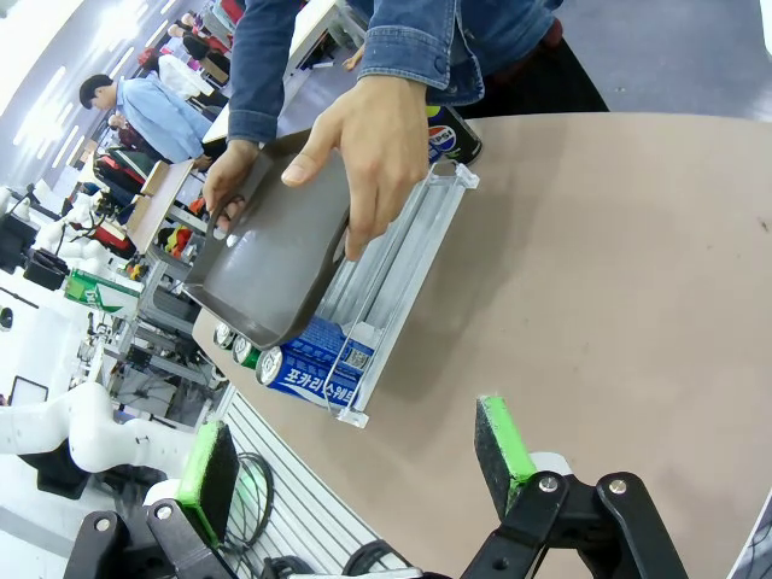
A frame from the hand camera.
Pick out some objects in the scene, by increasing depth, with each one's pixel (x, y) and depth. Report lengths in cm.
blue beverage can: [280, 368]; 48.7 cm
blue beverage can: [322, 340]; 51.5 cm
green beverage can: [245, 352]; 54.9 cm
black Pepsi can: [450, 136]; 58.9 cm
green beverage can: [223, 335]; 60.1 cm

